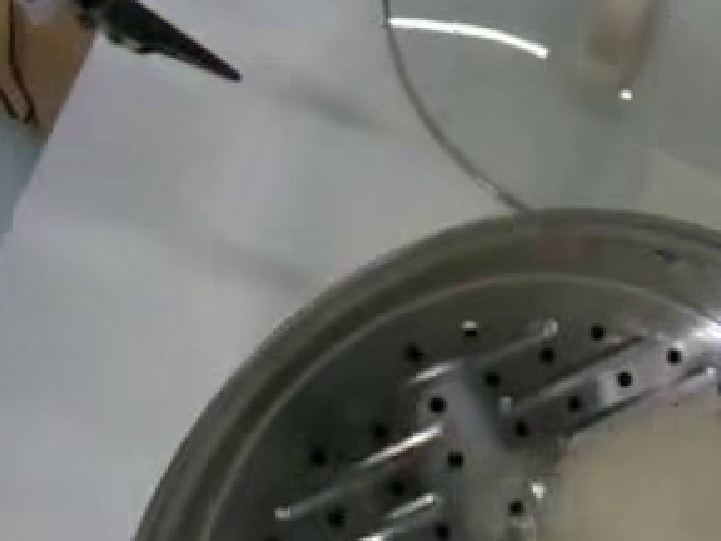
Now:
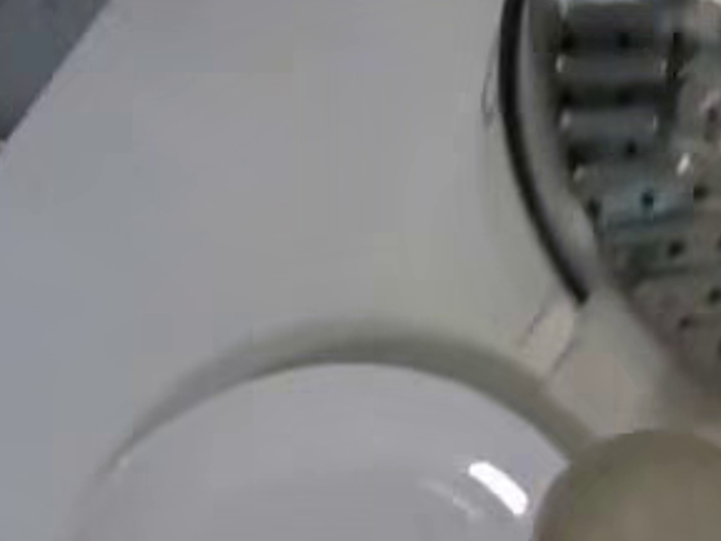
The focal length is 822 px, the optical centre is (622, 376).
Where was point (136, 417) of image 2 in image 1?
out of view
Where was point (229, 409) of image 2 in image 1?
out of view
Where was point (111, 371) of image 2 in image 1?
out of view
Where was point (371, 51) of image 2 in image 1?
out of view
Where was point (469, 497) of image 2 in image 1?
out of view
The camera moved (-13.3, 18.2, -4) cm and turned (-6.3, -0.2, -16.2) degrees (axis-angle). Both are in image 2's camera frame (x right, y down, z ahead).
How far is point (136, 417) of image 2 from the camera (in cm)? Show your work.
Match in image 1: out of view, so can't triangulate
Estimated depth ~ 43.9 cm
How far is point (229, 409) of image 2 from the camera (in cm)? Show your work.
Match in image 1: out of view, so can't triangulate
Estimated depth ~ 43.2 cm
